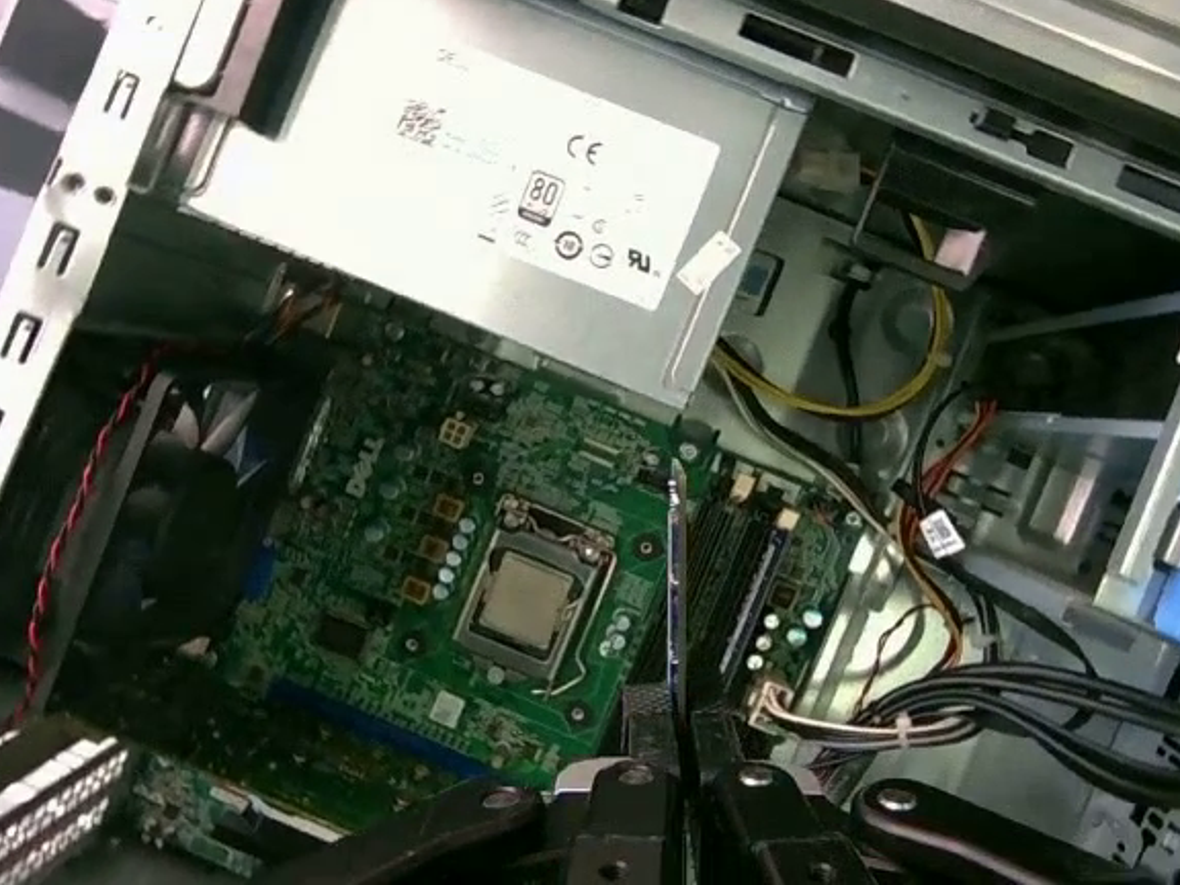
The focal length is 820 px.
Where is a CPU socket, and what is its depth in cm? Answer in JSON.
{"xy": [535, 582], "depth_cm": 33.0}
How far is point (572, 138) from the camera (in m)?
0.194
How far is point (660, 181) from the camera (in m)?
0.193
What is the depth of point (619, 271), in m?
0.193
